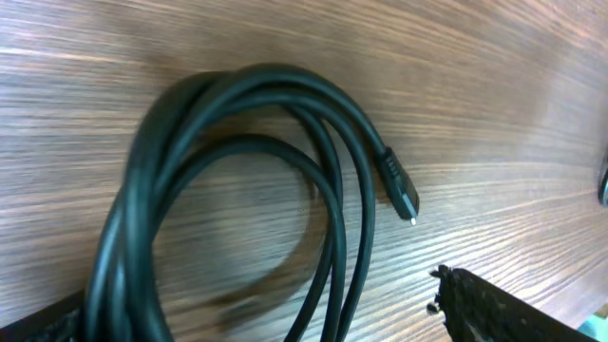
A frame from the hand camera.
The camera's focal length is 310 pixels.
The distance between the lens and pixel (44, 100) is 0.073 m.
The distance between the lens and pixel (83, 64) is 0.075 m.
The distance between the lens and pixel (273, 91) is 0.093 m.
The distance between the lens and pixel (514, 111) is 0.193 m.
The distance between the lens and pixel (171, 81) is 0.086 m.
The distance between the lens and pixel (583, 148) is 0.281 m.
